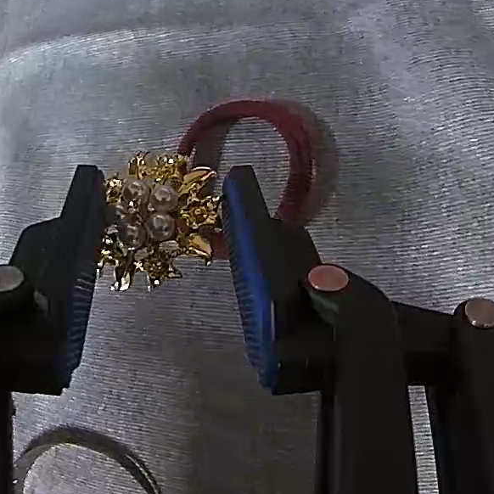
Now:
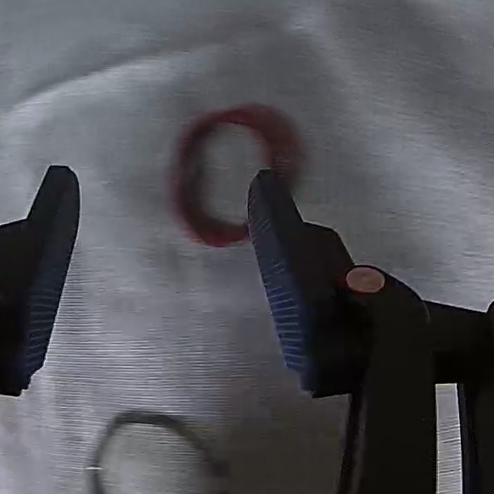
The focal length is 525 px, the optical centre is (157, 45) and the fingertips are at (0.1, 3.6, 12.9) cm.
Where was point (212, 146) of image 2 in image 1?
[230, 139]
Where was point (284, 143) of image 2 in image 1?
[312, 150]
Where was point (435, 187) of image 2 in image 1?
[477, 230]
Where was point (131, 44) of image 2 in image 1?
[149, 10]
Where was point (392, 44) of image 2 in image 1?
[450, 64]
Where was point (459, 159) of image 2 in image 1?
out of view
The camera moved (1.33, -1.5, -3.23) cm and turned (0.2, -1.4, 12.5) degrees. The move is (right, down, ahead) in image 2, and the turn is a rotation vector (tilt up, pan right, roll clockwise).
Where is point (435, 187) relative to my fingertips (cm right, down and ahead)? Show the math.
In image 1: (477, 230)
Lens distortion: too large to triangulate
Depth by eye ~ 15.8 cm
Right of the camera ~ 9.6 cm
Down from the camera ~ 4.9 cm
From the fingertips = (right, down, depth) - fingertips = (9.6, 4.9, 15.8) - (0.1, 3.6, 12.9) = (9.5, 1.3, 2.9) cm
Is that point where the fingertips would close? no
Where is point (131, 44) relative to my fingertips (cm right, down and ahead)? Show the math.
In image 1: (149, 10)
Lens distortion: small
Corrected for the turn = (149, 10) rotated by (-0.2, 1.4, -12.5) degrees = (155, 13)
Disparity in y = 13 - 44 = -31 px
Pixels from centre = 13 - 45 = -32 px
Depth = (focal length * move down - pixels from centre * move ahead) / disparity = (525 * (-1.5) - (-32) * (-3.23)) / (-31) = (-787.5 - 103.36) / (-31) = -890.86 / (-31) = 28.7 cm
Right of the camera = (x - centre x) * depth / focal length = (131 - 157) * 28.7 / 525 = -1.4 cm
Down from the camera = (y - centre y) * depth / focal length = (44 - 45) * 28.7 / 525 = -0.1 cm
From the fingertips = (right, down, depth) - fingertips = (-1.4, -0.1, 28.7) - (0.1, 3.6, 12.9) = (-1.5, -3.7, 15.8) cm
Is that point where the fingertips would close? no
